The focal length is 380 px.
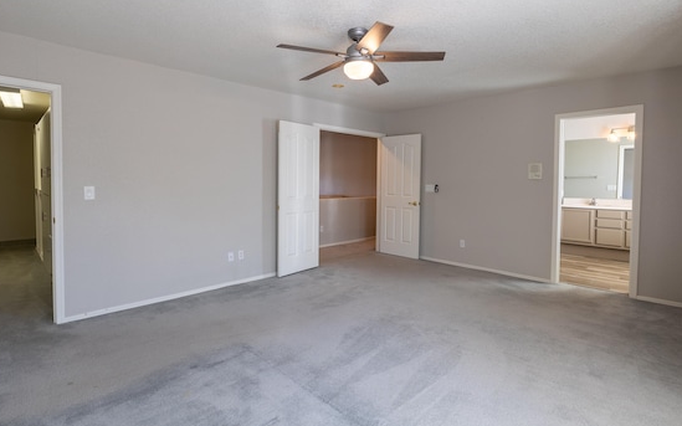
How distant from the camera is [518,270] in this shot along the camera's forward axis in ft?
16.9

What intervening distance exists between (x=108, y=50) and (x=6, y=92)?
202 centimetres

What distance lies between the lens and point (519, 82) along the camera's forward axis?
15.0 feet

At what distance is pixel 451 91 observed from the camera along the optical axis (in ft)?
16.4

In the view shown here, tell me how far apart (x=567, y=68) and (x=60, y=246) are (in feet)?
17.3

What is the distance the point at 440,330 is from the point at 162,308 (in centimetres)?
272

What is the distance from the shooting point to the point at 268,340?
3020 millimetres

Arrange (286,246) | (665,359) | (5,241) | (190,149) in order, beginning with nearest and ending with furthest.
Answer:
(665,359)
(190,149)
(286,246)
(5,241)

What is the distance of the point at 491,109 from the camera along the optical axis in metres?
5.31

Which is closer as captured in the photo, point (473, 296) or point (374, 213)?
point (473, 296)

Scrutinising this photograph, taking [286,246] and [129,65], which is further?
[286,246]

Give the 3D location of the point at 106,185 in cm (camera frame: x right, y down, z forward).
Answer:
(-225, -26, 361)

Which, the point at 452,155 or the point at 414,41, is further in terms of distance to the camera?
the point at 452,155

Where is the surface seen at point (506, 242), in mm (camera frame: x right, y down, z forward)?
(2290, 415, 5250)

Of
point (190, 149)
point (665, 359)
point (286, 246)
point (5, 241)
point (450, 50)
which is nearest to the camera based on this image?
point (665, 359)

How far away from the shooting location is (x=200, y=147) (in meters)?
4.27

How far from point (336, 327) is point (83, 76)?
322 centimetres

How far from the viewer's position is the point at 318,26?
291cm

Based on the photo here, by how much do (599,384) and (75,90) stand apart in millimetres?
4706

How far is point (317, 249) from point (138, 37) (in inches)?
137

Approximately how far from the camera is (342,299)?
4082mm

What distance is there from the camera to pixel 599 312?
12.3ft

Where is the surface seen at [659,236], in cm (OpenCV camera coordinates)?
(343, 26, 409)
